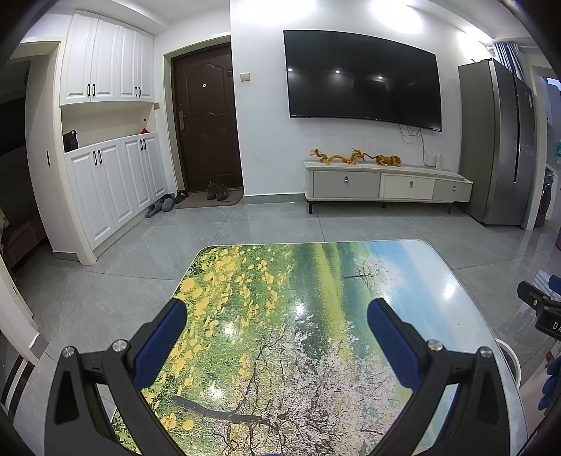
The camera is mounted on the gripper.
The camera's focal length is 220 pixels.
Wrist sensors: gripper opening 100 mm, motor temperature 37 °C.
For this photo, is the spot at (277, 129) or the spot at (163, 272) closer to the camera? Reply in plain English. Checking the spot at (277, 129) against the spot at (163, 272), the one with less depth is the spot at (163, 272).
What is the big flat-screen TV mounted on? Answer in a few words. On the white wall
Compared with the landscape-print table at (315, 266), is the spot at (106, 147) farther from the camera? yes
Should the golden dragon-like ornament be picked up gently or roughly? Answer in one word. Gently
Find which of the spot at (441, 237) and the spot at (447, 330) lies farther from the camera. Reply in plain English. Of the pair the spot at (441, 237) and the spot at (447, 330), the one farther out is the spot at (441, 237).
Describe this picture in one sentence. Black gripper fingers with blue pads reach over a table printed with trees and yellow leaves, in a grey-tiled room with white cupboards, a dark door, a wall-mounted TV above a low cabinet and a tall grey fridge.
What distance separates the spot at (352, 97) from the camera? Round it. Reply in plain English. In this image, the depth of the spot at (352, 97) is roughly 5 ft.
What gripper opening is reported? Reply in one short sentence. The gripper opening is 100 mm.
